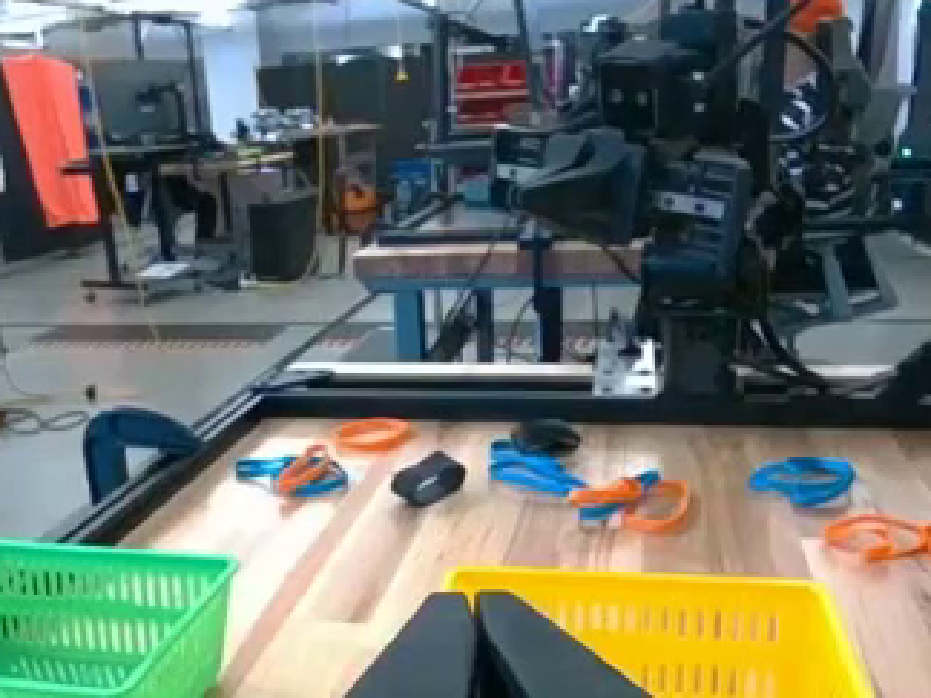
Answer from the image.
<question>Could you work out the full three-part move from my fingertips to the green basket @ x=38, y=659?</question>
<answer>18.6 cm to the left, 18.4 cm down, 30.0 cm forward</answer>
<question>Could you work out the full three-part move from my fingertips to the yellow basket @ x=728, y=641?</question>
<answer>12.5 cm to the right, 13.7 cm down, 23.6 cm forward</answer>
